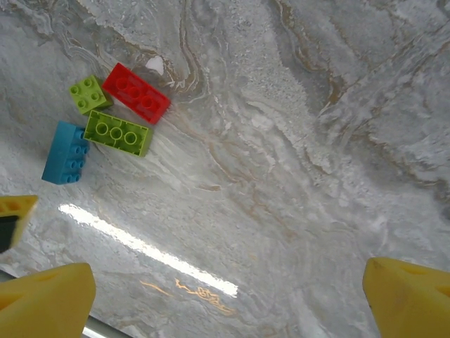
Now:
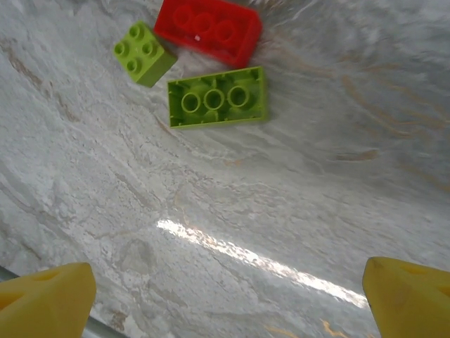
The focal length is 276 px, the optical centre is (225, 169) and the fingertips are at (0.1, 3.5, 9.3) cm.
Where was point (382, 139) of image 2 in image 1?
[223, 181]
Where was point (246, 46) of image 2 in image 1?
[158, 114]
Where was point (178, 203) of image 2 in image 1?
[96, 198]
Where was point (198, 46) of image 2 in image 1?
[129, 105]
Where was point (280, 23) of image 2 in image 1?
[182, 102]
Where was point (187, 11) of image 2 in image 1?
[126, 82]
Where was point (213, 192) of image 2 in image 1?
[122, 194]
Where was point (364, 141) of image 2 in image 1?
[214, 180]
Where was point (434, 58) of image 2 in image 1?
[253, 145]
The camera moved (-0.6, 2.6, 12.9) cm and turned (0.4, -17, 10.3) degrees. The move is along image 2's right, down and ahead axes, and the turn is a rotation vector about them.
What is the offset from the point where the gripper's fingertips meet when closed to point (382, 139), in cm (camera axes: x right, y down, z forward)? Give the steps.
In image 1: (223, 181)
Lens distortion: small
With the camera's turn undone = (223, 181) rotated by (-0.4, 17, -10.3) degrees = (309, 176)
Disparity in x = 309 - 382 = -73 px
Pixels from centre = 309 - 225 = 84 px
Depth = (focal length * move right - pixels from centre * move ahead) / disparity = (276 * (-0.6) - 84 * 12.9) / (-73) = (-165.6 - 1083.6) / (-73) = -1249.2 / (-73) = 17.1 cm
Right of the camera = (x - centre x) * depth / focal length = (382 - 225) * 17.1 / 276 = 9.7 cm
Down from the camera = (y - centre y) * depth / focal length = (139 - 169) * 17.1 / 276 = -1.9 cm
From the fingertips = (right, down, depth) - fingertips = (9.7, -1.9, 17.1) - (0.1, 3.5, 9.3) = (9.6, -5.4, 7.8) cm
Between the fingers? no
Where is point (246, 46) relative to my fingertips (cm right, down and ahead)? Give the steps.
In image 1: (158, 114)
Lens distortion: small
With the camera's turn undone = (158, 114) rotated by (-0.4, 17, -10.3) degrees = (233, 123)
Disparity in y = 123 - 46 = 77 px
Pixels from centre = 123 - 169 = -46 px
Depth = (focal length * move down - pixels from centre * move ahead) / disparity = (276 * 2.6 - (-46) * 12.9) / 77 = (717.6 - (-593.4)) / 77 = 1311 / 77 = 17.0 cm
Right of the camera = (x - centre x) * depth / focal length = (246 - 225) * 17.0 / 276 = 1.3 cm
Down from the camera = (y - centre y) * depth / focal length = (46 - 169) * 17.0 / 276 = -7.6 cm
From the fingertips = (right, down, depth) - fingertips = (1.3, -7.6, 17.0) - (0.1, 3.5, 9.3) = (1.2, -11.1, 7.7) cm
Between the fingers? no
